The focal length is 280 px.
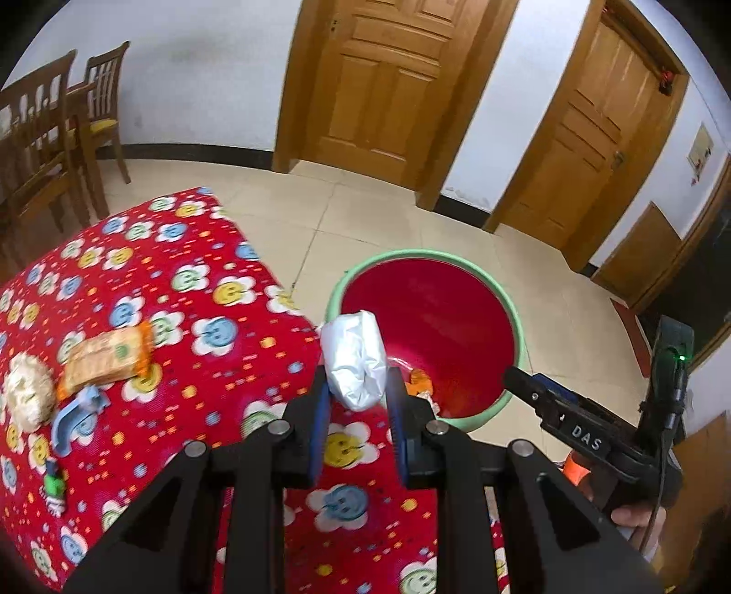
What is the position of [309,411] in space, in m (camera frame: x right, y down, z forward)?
(-0.017, 0.035, 0.084)

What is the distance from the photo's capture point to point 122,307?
0.190 m

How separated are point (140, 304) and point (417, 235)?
1.328 metres

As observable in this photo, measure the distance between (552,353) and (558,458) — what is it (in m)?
0.517

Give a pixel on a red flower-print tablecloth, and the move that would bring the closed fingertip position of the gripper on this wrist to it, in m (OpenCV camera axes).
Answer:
(192, 274), offset (-0.163, -0.061, 0.104)

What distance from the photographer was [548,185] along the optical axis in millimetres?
1466

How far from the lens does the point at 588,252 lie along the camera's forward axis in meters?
1.573

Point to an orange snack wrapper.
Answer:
(108, 354)

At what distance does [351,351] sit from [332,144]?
1.766 meters

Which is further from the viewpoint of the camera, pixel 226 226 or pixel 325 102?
pixel 325 102

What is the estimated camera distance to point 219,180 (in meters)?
1.330

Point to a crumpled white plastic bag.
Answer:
[354,359]

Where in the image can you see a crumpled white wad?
[28, 395]

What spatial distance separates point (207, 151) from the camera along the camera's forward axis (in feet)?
4.519

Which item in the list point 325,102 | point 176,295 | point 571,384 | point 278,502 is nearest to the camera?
point 278,502

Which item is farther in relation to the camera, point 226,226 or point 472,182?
point 472,182

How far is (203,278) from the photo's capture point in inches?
9.25

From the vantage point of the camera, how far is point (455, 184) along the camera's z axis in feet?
4.735

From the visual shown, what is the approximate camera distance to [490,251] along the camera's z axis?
148.6 centimetres

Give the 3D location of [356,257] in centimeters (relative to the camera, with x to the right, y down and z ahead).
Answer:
(-2.4, -18.9, 117.4)

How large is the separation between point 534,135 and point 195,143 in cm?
200.5
